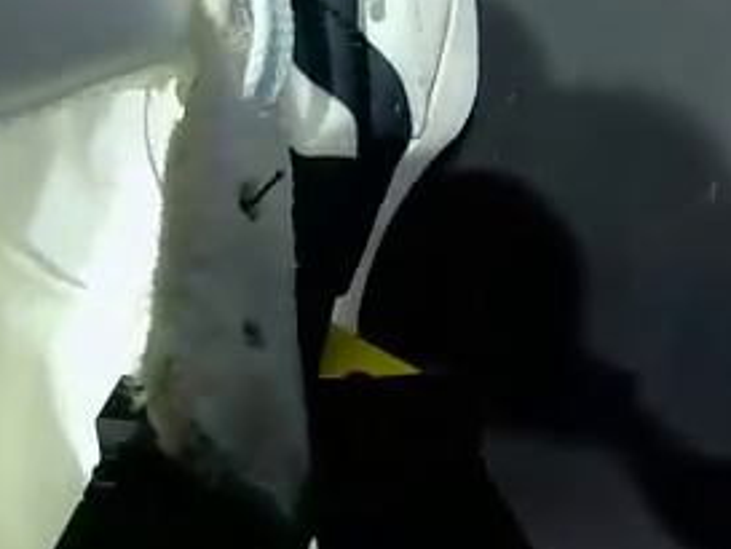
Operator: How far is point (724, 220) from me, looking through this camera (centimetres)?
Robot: 16.0
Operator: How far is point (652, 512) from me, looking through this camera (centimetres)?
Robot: 17.4
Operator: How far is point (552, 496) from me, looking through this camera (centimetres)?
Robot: 17.7
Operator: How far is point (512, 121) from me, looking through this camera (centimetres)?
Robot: 16.6
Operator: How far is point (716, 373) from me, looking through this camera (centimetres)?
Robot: 16.6
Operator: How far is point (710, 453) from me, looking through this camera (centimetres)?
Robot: 16.9
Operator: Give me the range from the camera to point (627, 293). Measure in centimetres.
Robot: 16.7
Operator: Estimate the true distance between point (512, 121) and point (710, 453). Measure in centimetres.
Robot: 13.9
